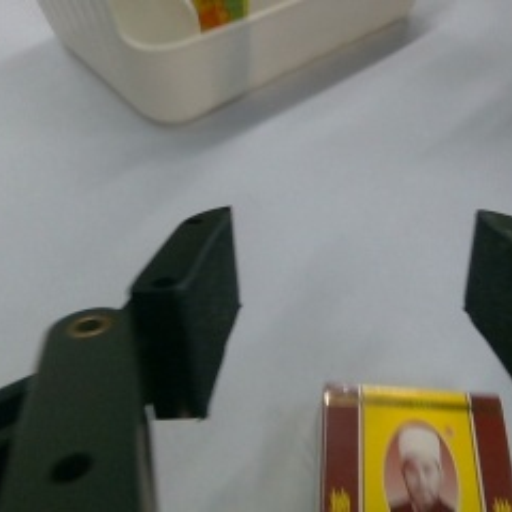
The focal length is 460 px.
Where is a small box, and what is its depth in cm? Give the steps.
Location: (414, 442)
Edge pixels: (323, 448), (506, 448)
Apparent size = 506 - 323 = 183 px
True size ~ 5.7 cm
Depth = focal length * true size / apparent size = 460 * 5.7 / 183 = 14.3 cm
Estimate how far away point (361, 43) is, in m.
0.310
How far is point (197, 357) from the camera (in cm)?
8.3
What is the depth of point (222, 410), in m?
0.166
